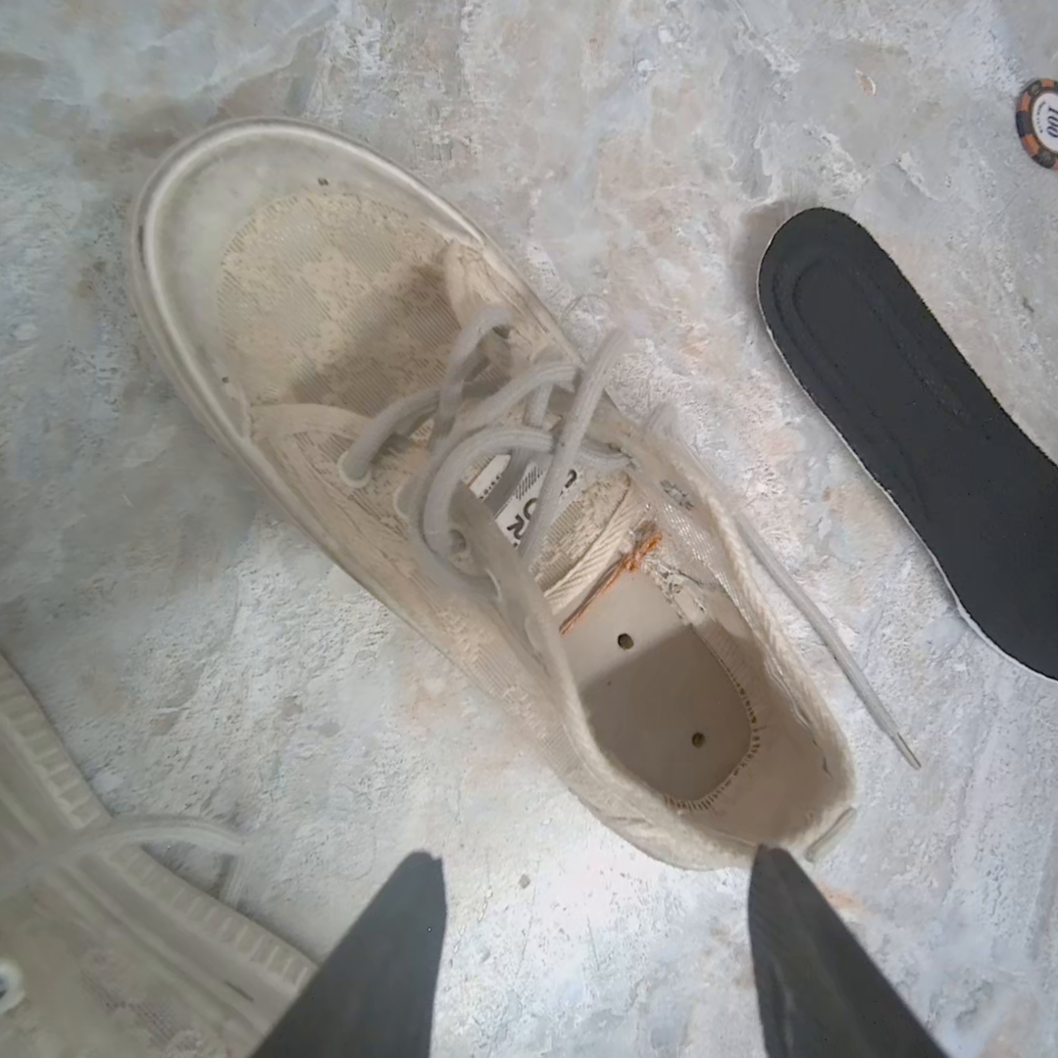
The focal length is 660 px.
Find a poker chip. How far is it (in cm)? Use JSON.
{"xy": [1050, 135], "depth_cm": 30.8}
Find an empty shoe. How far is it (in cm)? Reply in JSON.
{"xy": [483, 493], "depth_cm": 15.3}
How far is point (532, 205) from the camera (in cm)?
23.2
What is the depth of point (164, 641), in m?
0.191
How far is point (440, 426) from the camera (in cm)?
14.6
